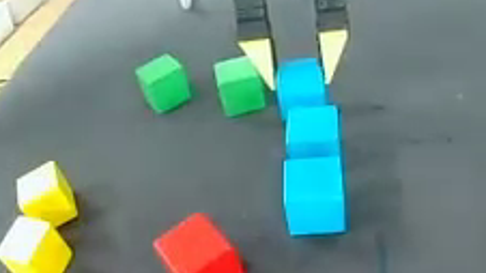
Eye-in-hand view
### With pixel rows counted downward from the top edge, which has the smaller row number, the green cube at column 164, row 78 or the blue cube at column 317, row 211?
The green cube.

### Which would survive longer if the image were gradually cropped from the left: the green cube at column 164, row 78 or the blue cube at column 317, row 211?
The blue cube.

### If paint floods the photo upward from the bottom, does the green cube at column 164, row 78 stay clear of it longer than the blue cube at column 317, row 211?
Yes.

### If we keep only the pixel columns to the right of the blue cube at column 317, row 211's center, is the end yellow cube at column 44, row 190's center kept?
No.

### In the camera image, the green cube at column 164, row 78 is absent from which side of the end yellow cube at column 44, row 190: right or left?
Left.

